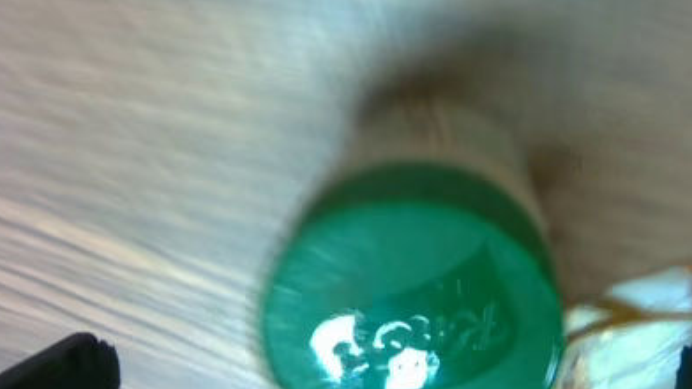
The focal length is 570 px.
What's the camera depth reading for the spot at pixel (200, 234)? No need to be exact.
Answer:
around 22 cm
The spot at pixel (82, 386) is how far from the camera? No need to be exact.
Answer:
around 9 cm
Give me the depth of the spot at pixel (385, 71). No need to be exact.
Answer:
around 18 cm
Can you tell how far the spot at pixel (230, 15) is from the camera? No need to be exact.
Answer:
around 19 cm
